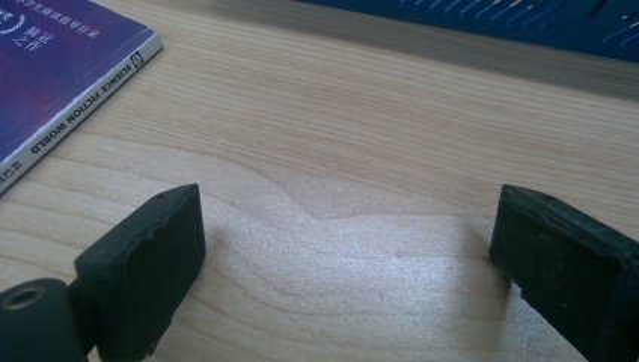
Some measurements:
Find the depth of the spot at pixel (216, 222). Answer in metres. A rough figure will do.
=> Around 0.10 metres.
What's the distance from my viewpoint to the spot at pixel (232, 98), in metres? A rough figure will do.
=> Around 0.13 metres.
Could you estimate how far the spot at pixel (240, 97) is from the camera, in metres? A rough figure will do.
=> Around 0.13 metres.
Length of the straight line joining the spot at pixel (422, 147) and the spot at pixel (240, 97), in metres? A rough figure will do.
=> Around 0.07 metres.
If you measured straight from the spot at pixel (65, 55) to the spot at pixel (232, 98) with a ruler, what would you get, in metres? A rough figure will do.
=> Around 0.07 metres.
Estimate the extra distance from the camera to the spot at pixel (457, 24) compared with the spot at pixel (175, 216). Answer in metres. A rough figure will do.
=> Around 0.07 metres.
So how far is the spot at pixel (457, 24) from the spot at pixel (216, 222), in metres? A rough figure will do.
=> Around 0.13 metres.
